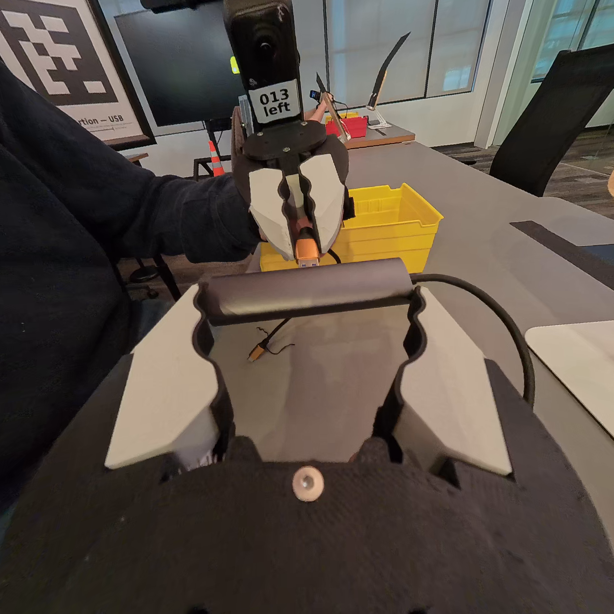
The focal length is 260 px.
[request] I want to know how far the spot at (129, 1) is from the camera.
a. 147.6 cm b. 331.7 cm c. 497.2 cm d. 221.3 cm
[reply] b. 331.7 cm
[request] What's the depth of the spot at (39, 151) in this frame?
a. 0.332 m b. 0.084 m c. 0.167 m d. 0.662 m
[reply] a. 0.332 m
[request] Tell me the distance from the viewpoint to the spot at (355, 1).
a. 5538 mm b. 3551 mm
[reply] b. 3551 mm
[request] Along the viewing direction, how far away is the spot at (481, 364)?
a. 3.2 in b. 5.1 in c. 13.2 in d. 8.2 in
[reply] a. 3.2 in
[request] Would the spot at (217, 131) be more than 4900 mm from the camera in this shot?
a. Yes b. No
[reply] b. No
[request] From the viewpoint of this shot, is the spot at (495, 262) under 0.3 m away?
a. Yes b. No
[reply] b. No
